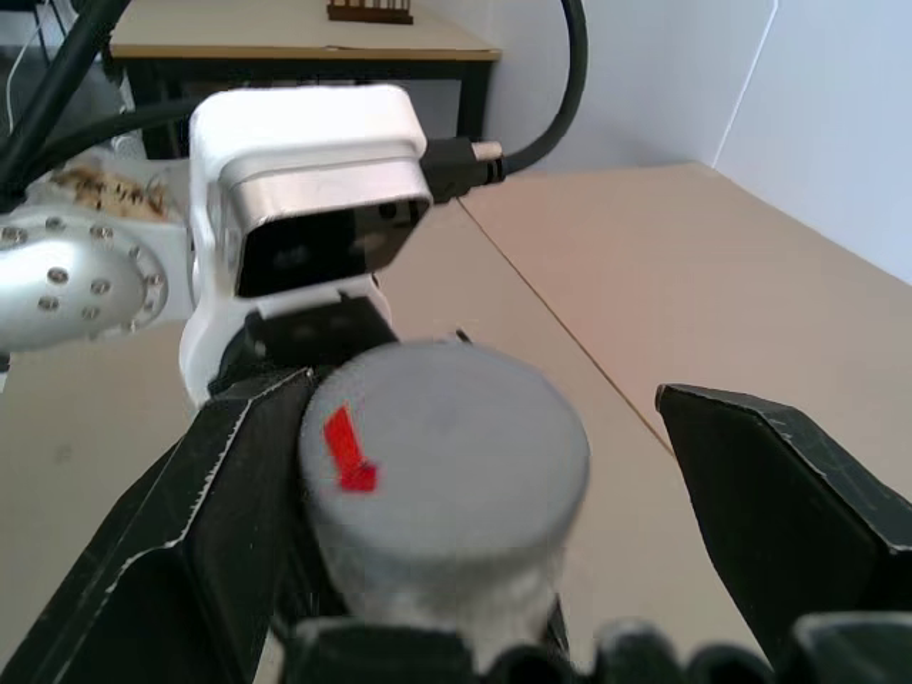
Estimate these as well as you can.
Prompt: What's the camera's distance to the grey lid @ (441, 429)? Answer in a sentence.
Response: Measured from the camera, the grey lid @ (441, 429) is 3.4 in away.

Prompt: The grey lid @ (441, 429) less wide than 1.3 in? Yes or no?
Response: no

